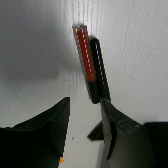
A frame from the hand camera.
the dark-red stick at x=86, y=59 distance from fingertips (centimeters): 4.8
